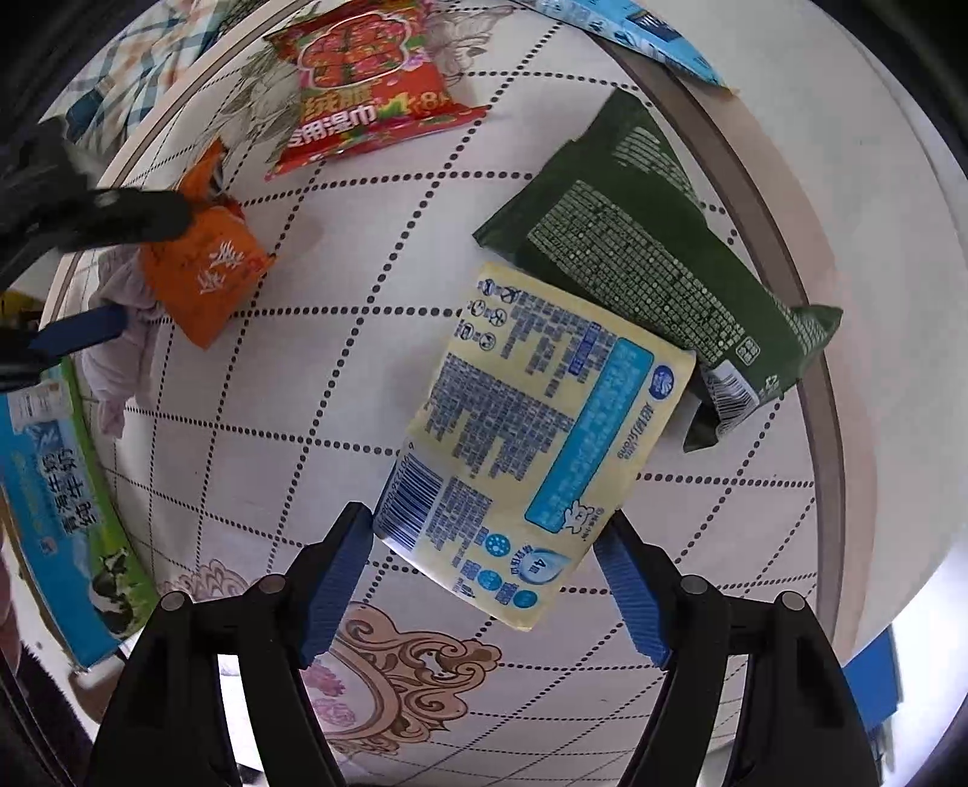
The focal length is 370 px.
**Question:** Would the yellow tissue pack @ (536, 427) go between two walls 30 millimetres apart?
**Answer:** No

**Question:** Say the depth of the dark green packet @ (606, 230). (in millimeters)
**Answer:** 112 millimetres

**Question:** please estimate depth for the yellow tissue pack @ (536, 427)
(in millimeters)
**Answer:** 92 millimetres

